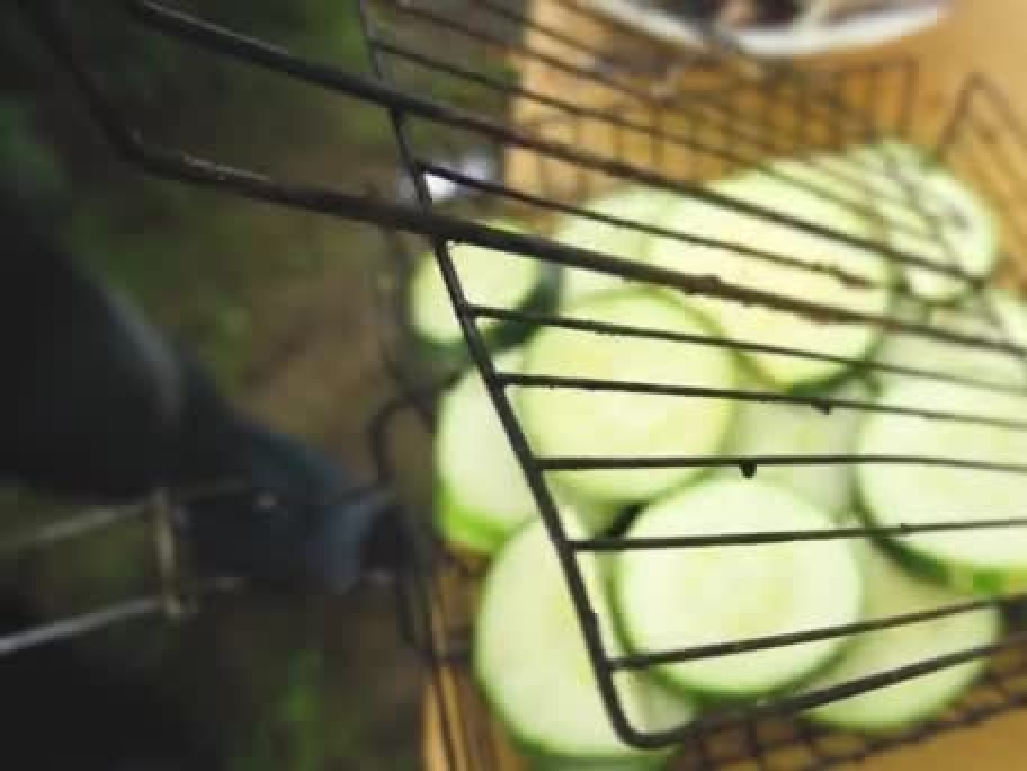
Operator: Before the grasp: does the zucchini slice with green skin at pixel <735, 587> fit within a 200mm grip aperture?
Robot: Yep
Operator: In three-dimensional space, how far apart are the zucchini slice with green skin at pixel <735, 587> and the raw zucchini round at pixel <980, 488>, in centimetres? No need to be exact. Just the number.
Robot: 9
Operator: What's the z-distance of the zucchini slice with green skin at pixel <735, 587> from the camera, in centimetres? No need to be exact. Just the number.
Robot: 39
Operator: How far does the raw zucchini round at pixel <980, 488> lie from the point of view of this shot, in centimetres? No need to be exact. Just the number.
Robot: 43
